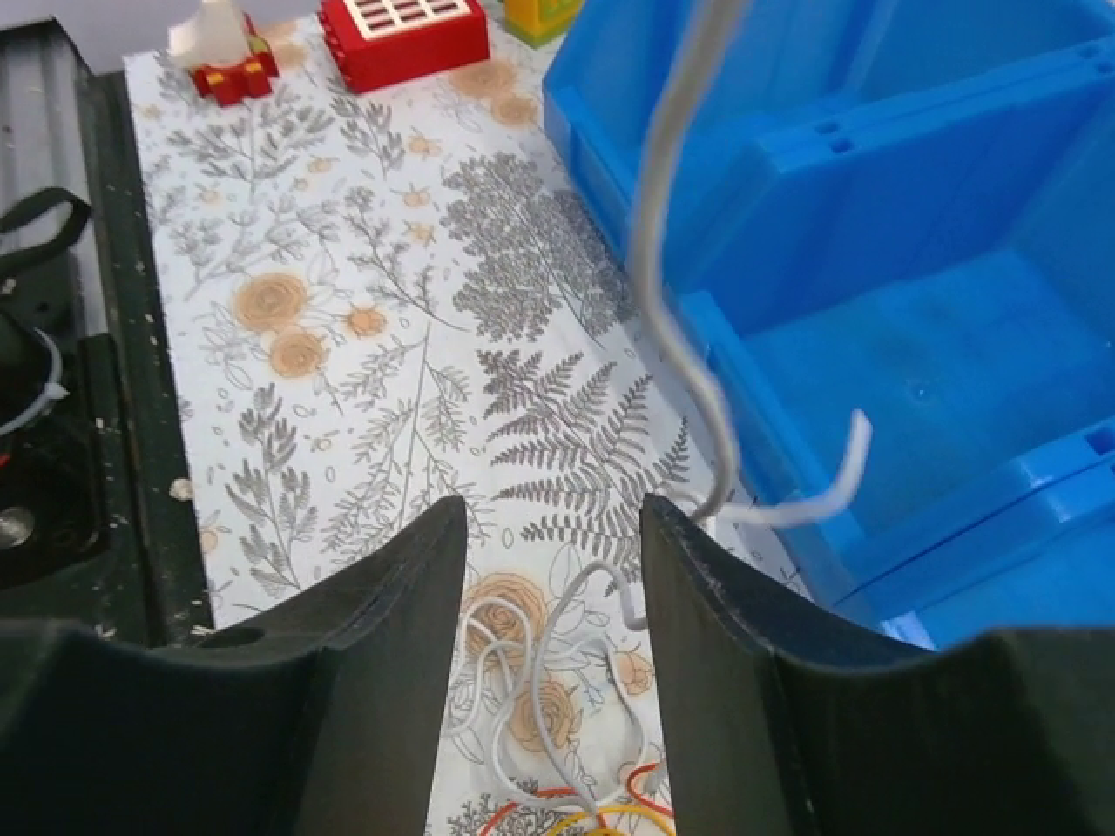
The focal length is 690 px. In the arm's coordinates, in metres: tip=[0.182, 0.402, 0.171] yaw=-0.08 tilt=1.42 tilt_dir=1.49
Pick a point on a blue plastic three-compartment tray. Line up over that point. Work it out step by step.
Blue plastic three-compartment tray: pixel (892, 225)
Where the gripper would land: (553, 666)
Error right in the picture ≈ 0.158 m
Error up in the picture ≈ 0.185 m
Picture right, in the arm's axes = (cos(yaw), sin(yaw)) = (cos(-0.08), sin(-0.08)) = (0.997, -0.080)
Picture up, in the arm's axes = (-sin(yaw), cos(yaw)) = (0.080, 0.997)
Move = error right × picture right + error up × picture up = 0.158 × (0.997, -0.080) + 0.185 × (0.080, 0.997) = (0.172, 0.172) m
Goal = tip + move = (0.182, 0.402) + (0.172, 0.172) = (0.354, 0.574) m
Length of the move = √(0.172² + 0.172²) = 0.243 m
Lined up before moving (within 0.02 m)? 0.243 ≥ 0.02, so no
